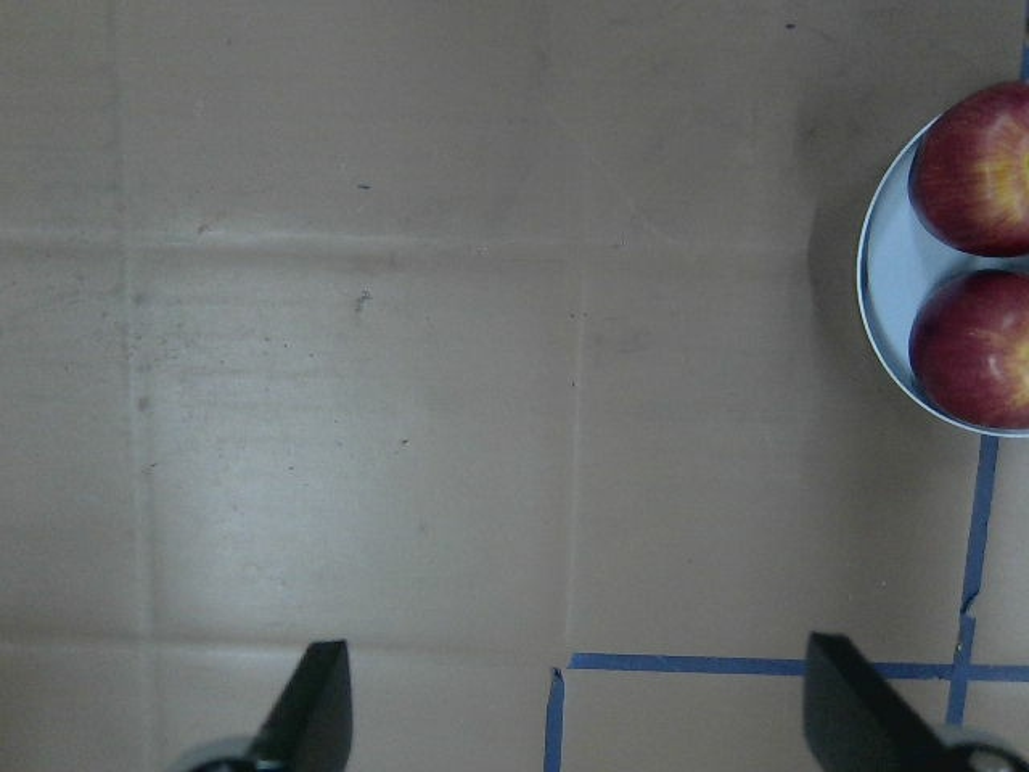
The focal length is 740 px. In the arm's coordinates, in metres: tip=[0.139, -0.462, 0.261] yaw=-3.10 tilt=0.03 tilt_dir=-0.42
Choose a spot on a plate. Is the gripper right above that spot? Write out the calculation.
Plate: pixel (881, 274)
Spot straight below the gripper: (554, 453)
Gap right in the picture ≈ 0.175 m
Gap up in the picture ≈ 0.096 m
Picture right, in the arm's axes = (cos(yaw), sin(yaw)) = (cos(-3.10), sin(-3.10)) = (-0.999, -0.042)
Picture up, in the arm's axes = (-sin(yaw), cos(yaw)) = (0.042, -0.999)
Move = gap right × picture right + gap up × picture up = 0.175 × (-0.999, -0.042) + 0.096 × (0.042, -0.999) = (-0.171, -0.103) m
Target = tip + move = (0.139, -0.462) + (-0.171, -0.103) = (-0.032, -0.565) m
Distance to move = √((-0.171)² + (-0.103)²) = 0.200 m
Lined up (within 0.02 m)? 0.200 ≥ 0.02, so no
